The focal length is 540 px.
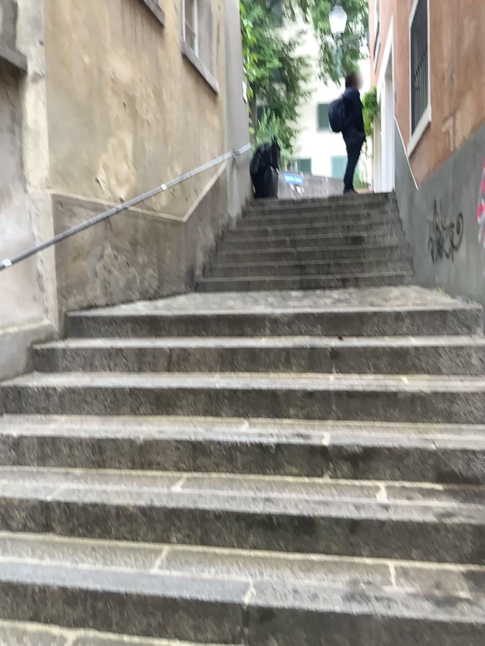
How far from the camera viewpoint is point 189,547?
206 centimetres

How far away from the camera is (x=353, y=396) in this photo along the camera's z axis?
8.34 feet

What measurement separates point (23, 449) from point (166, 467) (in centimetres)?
72

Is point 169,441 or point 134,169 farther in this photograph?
point 134,169

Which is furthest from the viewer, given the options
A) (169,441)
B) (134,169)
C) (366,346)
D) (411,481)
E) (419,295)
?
(134,169)

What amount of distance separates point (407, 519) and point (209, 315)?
1759 millimetres

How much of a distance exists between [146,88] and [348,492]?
3868 mm

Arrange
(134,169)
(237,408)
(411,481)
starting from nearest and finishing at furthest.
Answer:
(411,481) → (237,408) → (134,169)

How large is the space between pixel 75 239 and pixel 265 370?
155 centimetres

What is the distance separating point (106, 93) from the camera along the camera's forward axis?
13.0 ft

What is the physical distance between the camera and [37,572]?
1926 mm

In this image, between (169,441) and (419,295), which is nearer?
(169,441)

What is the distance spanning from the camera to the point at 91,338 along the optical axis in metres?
3.22

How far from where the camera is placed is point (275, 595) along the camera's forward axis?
175 cm

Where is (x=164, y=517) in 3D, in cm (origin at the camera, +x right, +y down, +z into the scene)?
(-30, 77, 207)

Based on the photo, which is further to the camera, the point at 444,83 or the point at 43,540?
the point at 444,83

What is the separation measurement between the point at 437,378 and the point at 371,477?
0.67m

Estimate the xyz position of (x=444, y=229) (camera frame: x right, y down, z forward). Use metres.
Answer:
(1.43, -0.61, 3.81)

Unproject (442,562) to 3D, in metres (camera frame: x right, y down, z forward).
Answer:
(0.69, 0.85, 1.86)

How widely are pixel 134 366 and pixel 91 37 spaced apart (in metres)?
2.39

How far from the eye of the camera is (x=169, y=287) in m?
4.70

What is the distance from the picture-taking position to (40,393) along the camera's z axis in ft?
9.42

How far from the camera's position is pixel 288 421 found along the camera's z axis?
8.10ft
